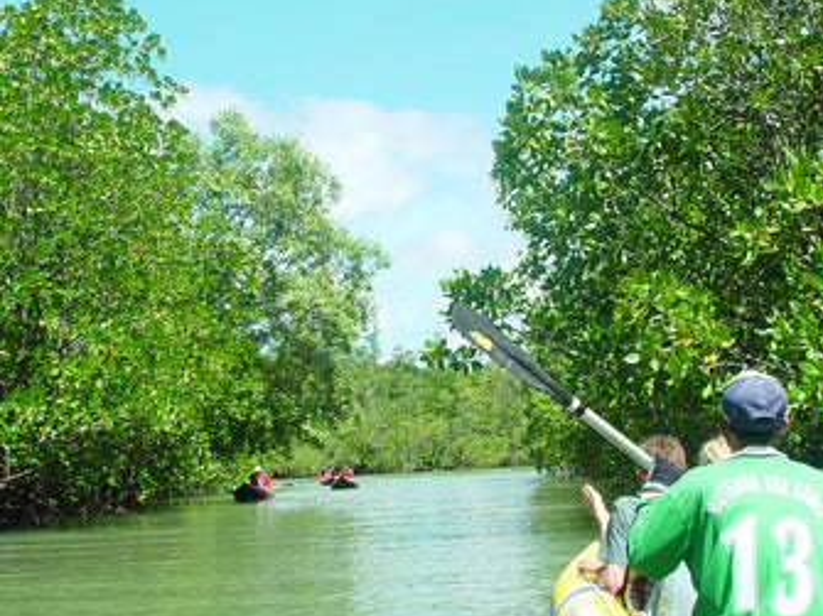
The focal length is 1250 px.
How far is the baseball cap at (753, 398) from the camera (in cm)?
466.8
